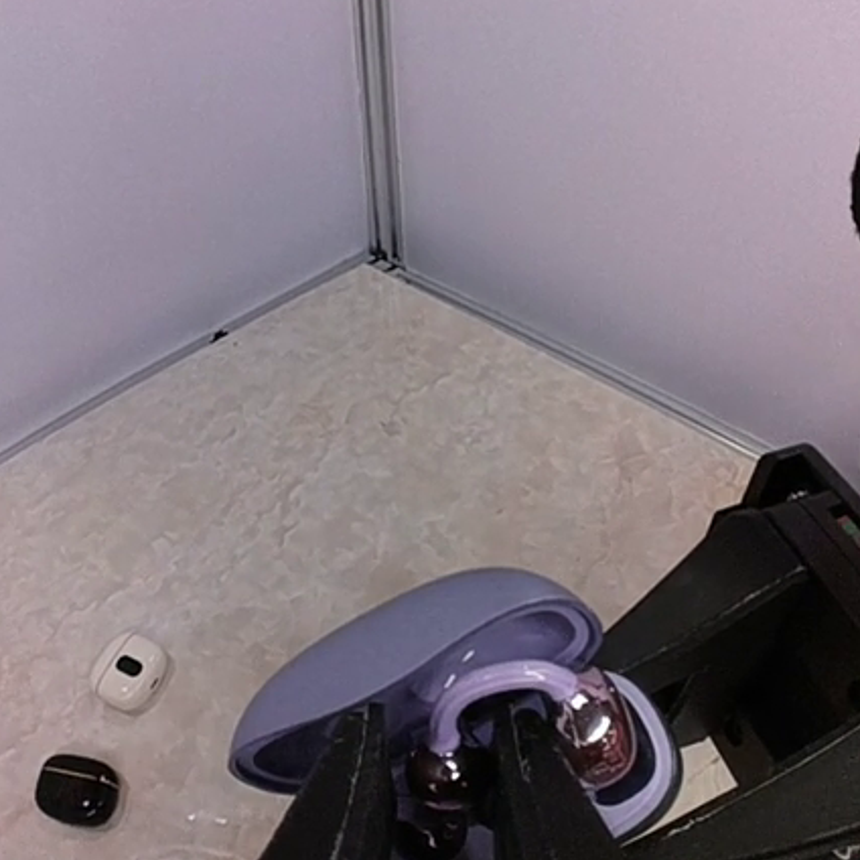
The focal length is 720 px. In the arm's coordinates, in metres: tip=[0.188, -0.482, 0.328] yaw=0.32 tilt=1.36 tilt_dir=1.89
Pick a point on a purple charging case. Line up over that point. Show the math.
Purple charging case: pixel (394, 656)
Where the gripper would land: (439, 739)
Gap right in the image ≈ -0.006 m
Gap up in the image ≈ 0.008 m
Image right, in the arm's axes = (cos(yaw), sin(yaw)) = (cos(0.32), sin(0.32)) = (0.949, 0.315)
Image up, in the arm's axes = (-sin(yaw), cos(yaw)) = (-0.315, 0.949)
Move = gap right × image right + gap up × image up = -0.006 × (0.949, 0.315) + 0.008 × (-0.315, 0.949) = (-0.008, 0.006) m
New position = tip + move = (0.188, -0.482) + (-0.008, 0.006) = (0.180, -0.476) m
Length of the move = √((-0.008)² + 0.006²) = 0.010 m
Lined up to begin with (within 0.02 m)? 0.010 < 0.02, so yes
